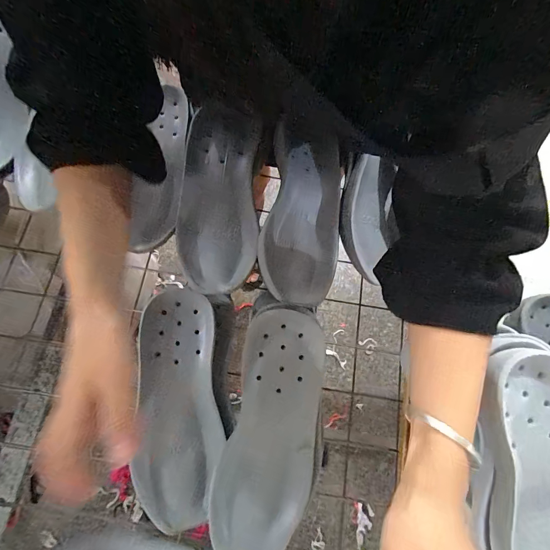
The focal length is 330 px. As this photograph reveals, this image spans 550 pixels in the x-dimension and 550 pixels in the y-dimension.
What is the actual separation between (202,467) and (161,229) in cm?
32.3

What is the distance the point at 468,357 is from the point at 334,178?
0.976 ft

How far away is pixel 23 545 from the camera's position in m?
0.407

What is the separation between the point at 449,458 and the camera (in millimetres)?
227

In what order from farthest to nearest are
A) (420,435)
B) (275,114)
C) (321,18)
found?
(275,114) → (321,18) → (420,435)

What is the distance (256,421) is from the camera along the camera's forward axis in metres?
0.376

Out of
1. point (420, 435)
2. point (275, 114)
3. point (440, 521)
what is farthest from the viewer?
point (275, 114)

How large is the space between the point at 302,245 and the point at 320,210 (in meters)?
0.060

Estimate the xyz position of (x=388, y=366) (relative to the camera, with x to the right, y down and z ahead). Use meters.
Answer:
(0.170, 0.136, 0.488)

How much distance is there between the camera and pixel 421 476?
0.222 metres

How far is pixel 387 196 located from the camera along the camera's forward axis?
0.482m

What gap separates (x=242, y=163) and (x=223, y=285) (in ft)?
0.560

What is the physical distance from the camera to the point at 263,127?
443 millimetres

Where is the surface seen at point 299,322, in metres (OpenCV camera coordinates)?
(0.029, 0.056, 0.389)

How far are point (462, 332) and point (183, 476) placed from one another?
355 millimetres

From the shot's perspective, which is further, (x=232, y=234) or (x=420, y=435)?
(x=232, y=234)

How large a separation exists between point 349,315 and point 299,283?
13.6 centimetres

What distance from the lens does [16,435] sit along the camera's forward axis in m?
0.431

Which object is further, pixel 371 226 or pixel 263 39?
pixel 371 226

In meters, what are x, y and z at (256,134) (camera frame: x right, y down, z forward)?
(-0.025, -0.191, 0.446)

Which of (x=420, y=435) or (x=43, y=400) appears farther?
(x=43, y=400)

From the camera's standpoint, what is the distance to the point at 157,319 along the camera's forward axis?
41.8 cm

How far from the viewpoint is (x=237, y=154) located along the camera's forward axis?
0.452 meters
